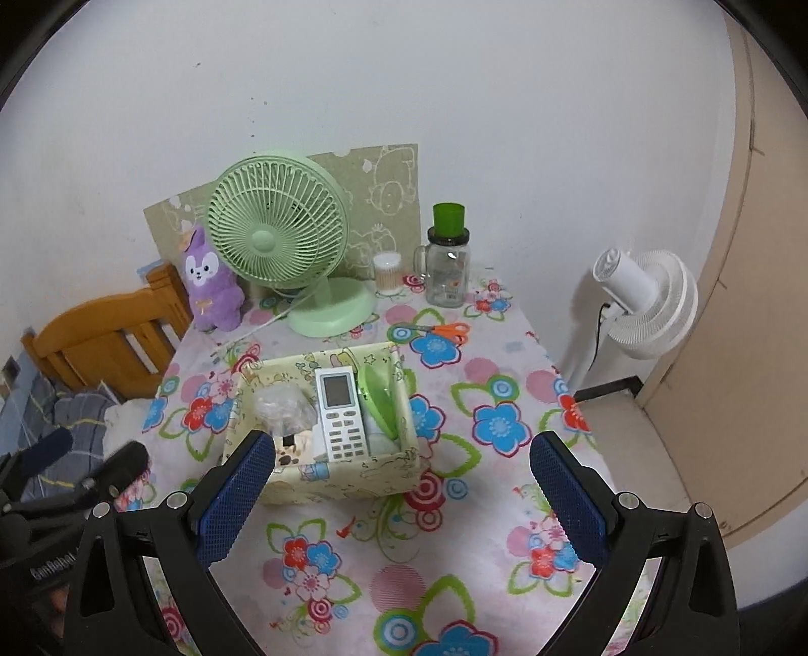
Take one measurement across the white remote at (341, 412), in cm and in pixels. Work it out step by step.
Actual size ≈ 4.5 cm
Edge pixels: (320, 417), (360, 409)
Size in the image = √((360 − 320)² + (417 − 409)²) = 41 px
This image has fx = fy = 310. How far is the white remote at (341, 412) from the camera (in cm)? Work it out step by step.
Distance = focal length × actual size ÷ size in the image = 310 × 4.5 ÷ 41 = 34.0 cm
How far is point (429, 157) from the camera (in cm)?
51.2
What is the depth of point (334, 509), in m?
0.32
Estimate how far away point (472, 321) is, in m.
0.54
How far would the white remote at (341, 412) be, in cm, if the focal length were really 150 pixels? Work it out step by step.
Distance = focal length × actual size ÷ size in the image = 150 × 4.5 ÷ 41 = 16.5 cm
